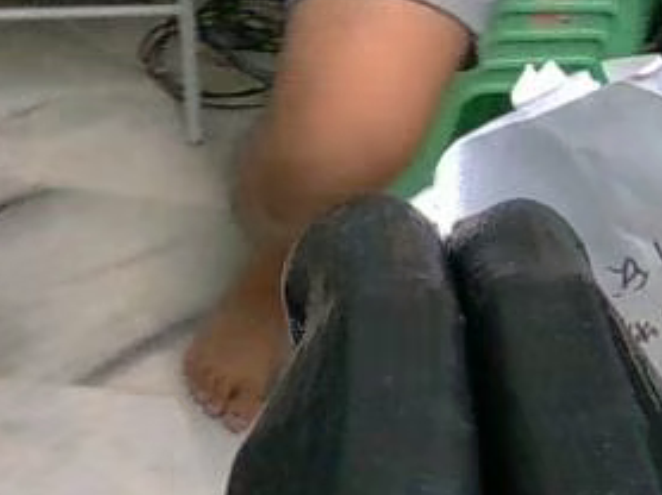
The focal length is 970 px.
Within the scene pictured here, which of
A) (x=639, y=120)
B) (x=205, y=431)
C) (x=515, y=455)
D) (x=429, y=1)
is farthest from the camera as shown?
(x=205, y=431)

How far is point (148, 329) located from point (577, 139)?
101.2cm

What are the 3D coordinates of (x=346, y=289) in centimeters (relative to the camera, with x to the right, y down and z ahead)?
(0.1, 0.3, 7.5)

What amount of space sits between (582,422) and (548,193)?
5.2 cm

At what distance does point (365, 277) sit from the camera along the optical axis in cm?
7.6

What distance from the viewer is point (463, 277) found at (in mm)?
91

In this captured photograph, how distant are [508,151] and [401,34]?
60.5 centimetres

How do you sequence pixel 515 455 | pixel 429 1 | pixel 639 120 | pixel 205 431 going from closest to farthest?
pixel 515 455
pixel 639 120
pixel 429 1
pixel 205 431

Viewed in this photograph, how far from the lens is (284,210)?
2.419 ft

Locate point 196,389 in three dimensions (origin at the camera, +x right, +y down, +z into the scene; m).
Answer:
(-0.141, 0.148, 1.035)

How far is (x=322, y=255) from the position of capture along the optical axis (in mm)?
86

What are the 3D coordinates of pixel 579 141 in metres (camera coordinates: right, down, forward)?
(0.028, -0.012, 0.109)

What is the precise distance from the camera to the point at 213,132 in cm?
135.0

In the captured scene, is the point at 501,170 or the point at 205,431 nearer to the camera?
the point at 501,170

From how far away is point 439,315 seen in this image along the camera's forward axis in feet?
0.243

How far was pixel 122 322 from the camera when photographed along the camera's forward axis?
109.1cm

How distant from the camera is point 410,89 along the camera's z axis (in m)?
0.701

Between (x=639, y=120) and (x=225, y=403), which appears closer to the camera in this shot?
(x=639, y=120)

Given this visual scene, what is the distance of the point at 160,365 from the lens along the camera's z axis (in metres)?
1.061

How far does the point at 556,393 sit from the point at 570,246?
3.2 centimetres

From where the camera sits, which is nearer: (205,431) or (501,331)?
(501,331)
